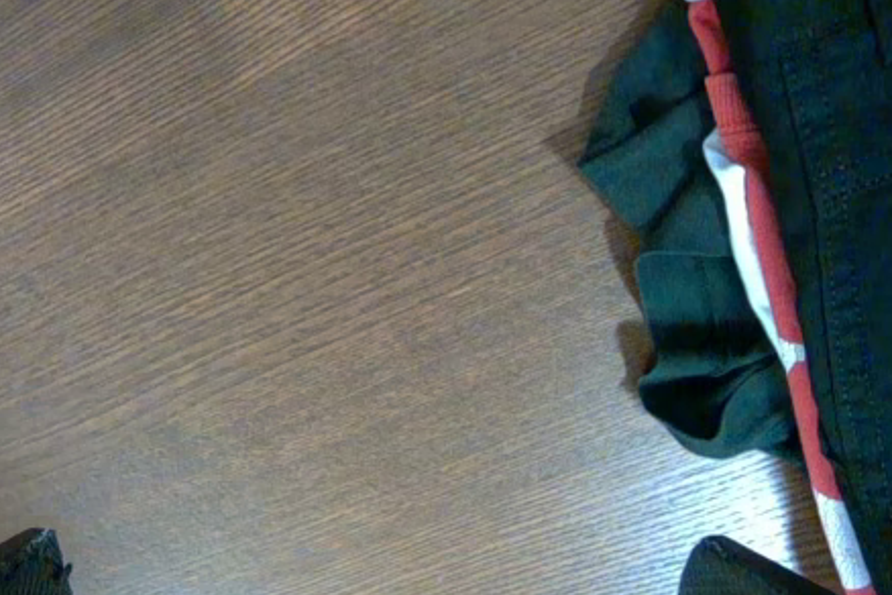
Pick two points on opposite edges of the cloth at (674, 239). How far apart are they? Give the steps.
Real size ≈ 14.7 cm
Edge pixels: (627, 57), (730, 455)
Size in pixels = √((730 - 627)² + (455 - 57)²) = 411 px
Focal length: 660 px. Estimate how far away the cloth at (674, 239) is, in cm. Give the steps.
Distance = focal length · real size / size in pixels = 660 · 14.7 / 411 = 23.6 cm
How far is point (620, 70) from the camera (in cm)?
23.4
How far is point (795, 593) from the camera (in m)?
0.073
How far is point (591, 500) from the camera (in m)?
0.264
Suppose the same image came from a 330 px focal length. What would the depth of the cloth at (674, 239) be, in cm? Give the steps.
Distance = focal length · real size / size in pixels = 330 · 14.7 / 411 = 11.8 cm
